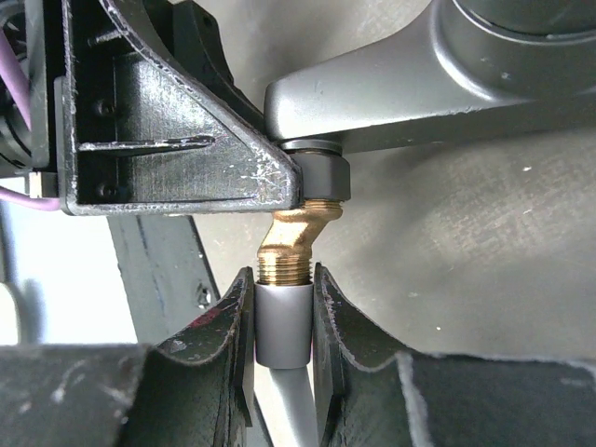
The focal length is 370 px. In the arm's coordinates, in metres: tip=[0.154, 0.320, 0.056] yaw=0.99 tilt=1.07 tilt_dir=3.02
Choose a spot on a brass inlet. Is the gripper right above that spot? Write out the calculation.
Brass inlet: at (284, 253)
Going straight down, the gripper lands at: (288, 276)
Error right in the image ≈ 0.017 m
Error up in the image ≈ 0.010 m
Image right, in the arm's axes = (cos(yaw), sin(yaw)) = (cos(0.99), sin(0.99)) = (0.549, 0.836)
Image up, in the arm's axes = (-sin(yaw), cos(yaw)) = (-0.836, 0.549)
Move = error right · image right + error up · image up = 0.017 · (0.549, 0.836) + 0.010 · (-0.836, 0.549) = (0.001, 0.020) m
New position = tip + move = (0.154, 0.320) + (0.001, 0.020) = (0.155, 0.340) m
Distance to move = √(0.001² + 0.020²) = 0.02002 m
Lined up (within 0.02 m)? 0.02002 ≥ 0.02, so no
